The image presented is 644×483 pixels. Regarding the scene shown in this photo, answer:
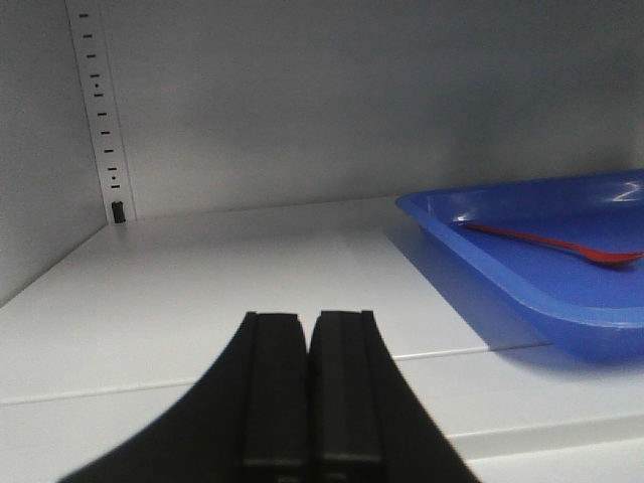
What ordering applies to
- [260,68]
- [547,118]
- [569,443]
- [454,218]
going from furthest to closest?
[547,118] → [260,68] → [454,218] → [569,443]

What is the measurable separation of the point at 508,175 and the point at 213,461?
59.3 centimetres

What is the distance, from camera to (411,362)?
23.5 cm

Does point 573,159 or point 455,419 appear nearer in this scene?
point 455,419

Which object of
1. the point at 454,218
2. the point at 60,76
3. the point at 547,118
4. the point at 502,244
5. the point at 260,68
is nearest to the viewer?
the point at 502,244

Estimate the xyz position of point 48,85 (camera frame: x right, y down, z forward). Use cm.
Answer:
(-23.7, -12.1, 45.1)

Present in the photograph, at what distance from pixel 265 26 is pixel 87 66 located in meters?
0.192

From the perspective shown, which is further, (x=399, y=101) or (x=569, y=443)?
(x=399, y=101)

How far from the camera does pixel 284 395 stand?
0.082m

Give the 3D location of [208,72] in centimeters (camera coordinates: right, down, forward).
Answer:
(-11.1, -15.9, 54.1)

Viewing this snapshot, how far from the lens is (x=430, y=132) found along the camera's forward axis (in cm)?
57.9

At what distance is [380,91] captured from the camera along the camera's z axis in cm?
56.3

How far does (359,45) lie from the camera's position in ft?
1.801

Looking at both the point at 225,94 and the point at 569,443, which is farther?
the point at 225,94

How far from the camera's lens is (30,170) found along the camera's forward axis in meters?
0.402

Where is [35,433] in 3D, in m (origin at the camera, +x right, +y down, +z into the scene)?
(-0.113, 0.088, 0.204)

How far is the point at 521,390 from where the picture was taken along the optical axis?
20.9cm

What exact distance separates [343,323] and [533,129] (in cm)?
56.3

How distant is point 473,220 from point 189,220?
29.4 cm

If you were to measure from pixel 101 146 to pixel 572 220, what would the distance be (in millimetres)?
472

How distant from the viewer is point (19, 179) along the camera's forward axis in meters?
0.384

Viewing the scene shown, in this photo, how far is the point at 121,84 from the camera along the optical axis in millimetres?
534

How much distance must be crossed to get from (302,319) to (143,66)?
37.3cm
